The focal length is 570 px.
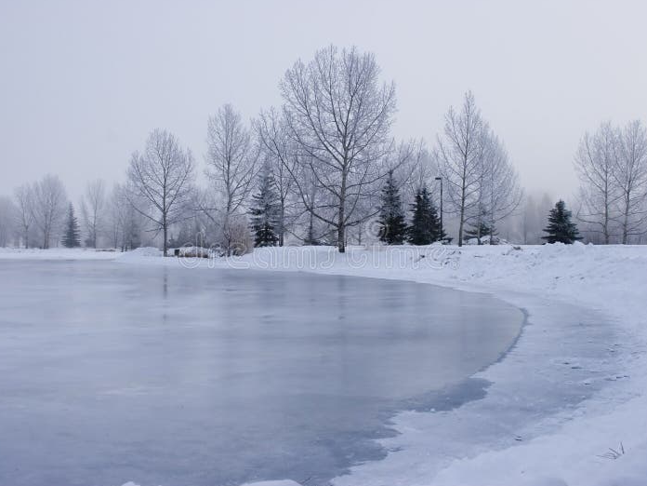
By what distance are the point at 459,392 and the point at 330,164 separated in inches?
1013

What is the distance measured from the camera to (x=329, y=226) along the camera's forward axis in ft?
127

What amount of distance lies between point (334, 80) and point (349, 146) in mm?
3655

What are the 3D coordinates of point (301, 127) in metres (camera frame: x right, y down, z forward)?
(-1.19, -6.29, 30.78)

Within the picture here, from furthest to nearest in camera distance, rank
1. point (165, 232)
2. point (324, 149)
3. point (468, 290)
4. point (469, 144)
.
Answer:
point (165, 232), point (469, 144), point (324, 149), point (468, 290)

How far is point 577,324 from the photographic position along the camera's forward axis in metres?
9.74

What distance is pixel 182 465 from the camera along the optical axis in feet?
11.6

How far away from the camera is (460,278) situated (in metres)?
21.2

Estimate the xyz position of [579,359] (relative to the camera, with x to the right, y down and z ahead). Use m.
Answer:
(3.07, 1.40, 6.82)

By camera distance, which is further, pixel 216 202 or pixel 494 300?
pixel 216 202

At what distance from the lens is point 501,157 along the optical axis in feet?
140

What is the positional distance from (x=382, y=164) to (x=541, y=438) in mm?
28272

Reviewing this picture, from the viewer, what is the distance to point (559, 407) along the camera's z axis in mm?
4875

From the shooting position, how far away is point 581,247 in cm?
1826

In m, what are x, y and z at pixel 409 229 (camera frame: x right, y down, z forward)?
(6.38, -1.00, 42.15)

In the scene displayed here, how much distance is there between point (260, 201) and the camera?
163ft

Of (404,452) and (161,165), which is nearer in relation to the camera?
(404,452)

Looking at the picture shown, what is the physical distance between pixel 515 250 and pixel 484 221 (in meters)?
20.3

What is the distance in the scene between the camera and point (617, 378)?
5875 mm

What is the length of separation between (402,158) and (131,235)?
52651mm

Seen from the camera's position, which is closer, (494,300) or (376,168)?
(494,300)

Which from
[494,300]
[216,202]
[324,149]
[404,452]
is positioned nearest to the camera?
[404,452]

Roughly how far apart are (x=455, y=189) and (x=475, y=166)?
7.50 feet
